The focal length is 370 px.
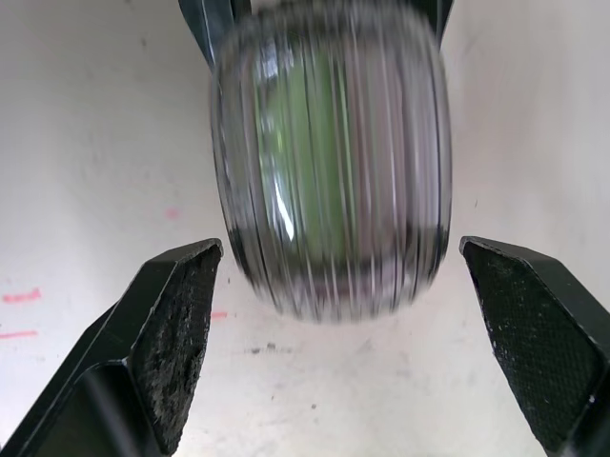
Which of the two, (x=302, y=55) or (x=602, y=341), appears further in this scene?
(x=302, y=55)

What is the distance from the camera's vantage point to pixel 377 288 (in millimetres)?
100

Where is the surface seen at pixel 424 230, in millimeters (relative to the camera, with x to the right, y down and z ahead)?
(31, 1, 97)

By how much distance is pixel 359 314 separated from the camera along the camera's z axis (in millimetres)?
105

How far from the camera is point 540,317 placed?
6.9 cm

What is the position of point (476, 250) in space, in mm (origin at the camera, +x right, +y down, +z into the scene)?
(45, 6, 97)

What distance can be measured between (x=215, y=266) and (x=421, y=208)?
0.192ft

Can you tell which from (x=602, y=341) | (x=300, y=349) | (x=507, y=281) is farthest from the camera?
(x=300, y=349)

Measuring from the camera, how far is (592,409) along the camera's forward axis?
2.29 inches

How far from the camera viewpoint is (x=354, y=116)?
88 mm

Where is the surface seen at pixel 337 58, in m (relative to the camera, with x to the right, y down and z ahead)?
(0.008, -0.040, 0.087)

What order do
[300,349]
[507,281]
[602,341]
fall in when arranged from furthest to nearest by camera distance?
[300,349]
[507,281]
[602,341]

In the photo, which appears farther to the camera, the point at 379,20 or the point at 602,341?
the point at 379,20

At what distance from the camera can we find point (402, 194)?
9.3 cm

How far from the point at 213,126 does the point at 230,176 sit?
0.015 m

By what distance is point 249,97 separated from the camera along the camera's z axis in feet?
0.301

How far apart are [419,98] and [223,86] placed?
0.050m

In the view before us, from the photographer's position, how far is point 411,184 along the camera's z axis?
0.093 metres

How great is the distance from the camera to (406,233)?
0.096m

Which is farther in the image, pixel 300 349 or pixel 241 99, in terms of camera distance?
pixel 300 349

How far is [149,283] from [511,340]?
0.077 metres

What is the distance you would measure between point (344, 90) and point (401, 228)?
0.121ft
